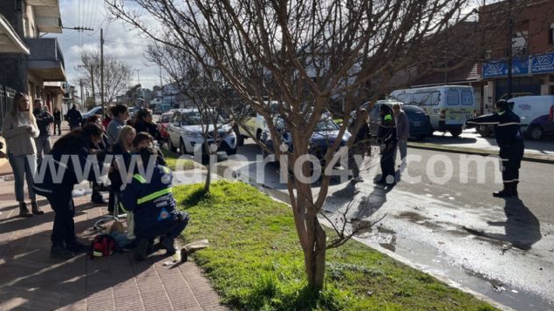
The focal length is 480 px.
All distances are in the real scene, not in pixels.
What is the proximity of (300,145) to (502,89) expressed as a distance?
30518mm

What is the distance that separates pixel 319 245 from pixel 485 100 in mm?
31323

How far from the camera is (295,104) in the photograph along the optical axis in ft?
11.4

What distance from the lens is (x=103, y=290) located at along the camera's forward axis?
4.40m

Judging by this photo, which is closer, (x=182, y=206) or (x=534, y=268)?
(x=534, y=268)

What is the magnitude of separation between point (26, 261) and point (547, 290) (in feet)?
17.7

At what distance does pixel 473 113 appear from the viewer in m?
22.7

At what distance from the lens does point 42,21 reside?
29029 mm

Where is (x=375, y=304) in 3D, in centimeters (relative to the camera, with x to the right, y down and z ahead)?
(81, 123, 397)

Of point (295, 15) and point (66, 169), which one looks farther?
point (66, 169)

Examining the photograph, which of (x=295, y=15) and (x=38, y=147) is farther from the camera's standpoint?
(x=38, y=147)

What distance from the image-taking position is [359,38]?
122 inches

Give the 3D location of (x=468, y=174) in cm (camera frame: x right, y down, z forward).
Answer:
(465, 46, 1166)

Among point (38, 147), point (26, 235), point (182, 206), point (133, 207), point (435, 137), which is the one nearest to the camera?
point (133, 207)

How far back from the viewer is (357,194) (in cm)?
955

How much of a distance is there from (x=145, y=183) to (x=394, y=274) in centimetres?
274

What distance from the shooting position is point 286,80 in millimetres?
3490

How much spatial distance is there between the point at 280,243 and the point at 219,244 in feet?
2.39

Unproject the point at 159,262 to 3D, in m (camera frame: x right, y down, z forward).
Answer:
(-1.27, 1.16, 5.16)

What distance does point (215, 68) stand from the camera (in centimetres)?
418

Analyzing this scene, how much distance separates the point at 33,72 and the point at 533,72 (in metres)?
26.3

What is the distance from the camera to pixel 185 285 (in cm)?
451

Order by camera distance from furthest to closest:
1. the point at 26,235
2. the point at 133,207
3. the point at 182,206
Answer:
the point at 182,206 > the point at 26,235 > the point at 133,207
